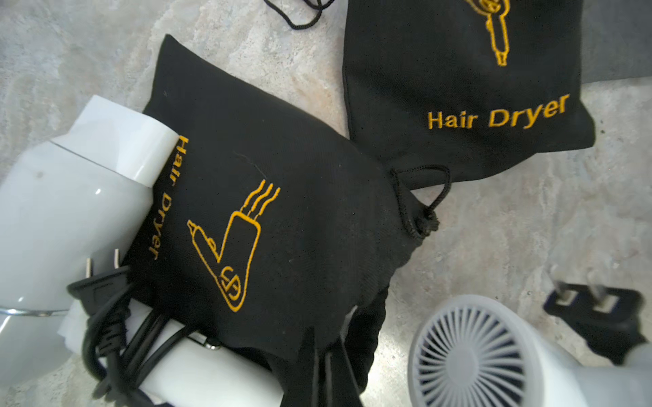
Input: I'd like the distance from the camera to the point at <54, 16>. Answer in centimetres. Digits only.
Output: 19.3
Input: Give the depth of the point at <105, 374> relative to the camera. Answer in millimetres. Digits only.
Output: 122
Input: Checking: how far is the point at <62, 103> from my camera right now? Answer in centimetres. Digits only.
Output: 18.6
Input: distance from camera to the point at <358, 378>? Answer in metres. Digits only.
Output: 0.154
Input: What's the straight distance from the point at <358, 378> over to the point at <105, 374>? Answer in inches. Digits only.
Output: 5.8
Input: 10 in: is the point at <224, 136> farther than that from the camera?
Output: no
